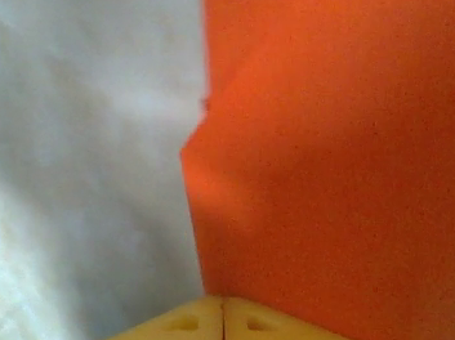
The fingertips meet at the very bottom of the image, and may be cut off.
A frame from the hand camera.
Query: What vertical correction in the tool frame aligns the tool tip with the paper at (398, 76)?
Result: Up: 5.3 cm
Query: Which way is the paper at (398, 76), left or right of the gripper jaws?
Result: Right
